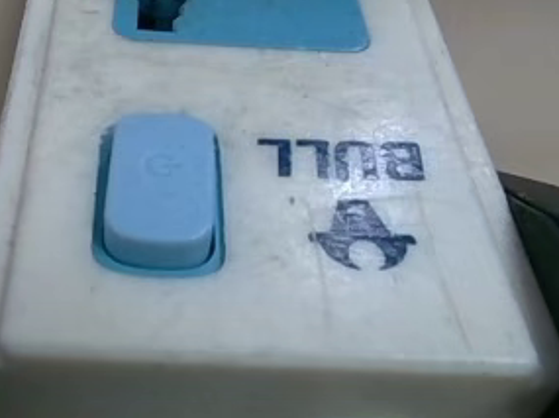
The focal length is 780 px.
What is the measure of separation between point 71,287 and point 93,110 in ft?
0.076

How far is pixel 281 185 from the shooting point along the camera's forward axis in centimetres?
8.2

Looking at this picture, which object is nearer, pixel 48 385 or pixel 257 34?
pixel 48 385

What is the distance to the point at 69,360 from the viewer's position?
0.066 m

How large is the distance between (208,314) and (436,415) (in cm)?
2.4

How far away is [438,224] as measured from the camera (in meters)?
0.082

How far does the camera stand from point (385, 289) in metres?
0.077

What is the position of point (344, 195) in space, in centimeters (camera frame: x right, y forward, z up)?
(0.6, 8.3, 0.2)

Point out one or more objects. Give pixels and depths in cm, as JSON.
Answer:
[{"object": "blue switch", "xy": [157, 191], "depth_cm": 7.5}]

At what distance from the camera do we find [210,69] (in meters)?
0.091

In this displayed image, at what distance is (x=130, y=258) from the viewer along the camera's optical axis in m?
0.072

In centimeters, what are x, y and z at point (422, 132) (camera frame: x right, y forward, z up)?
(1.6, 9.0, 0.9)

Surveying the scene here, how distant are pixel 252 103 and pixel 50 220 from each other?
2.8cm

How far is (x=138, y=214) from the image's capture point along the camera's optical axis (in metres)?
0.073

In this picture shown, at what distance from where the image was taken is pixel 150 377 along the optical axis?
6.9cm
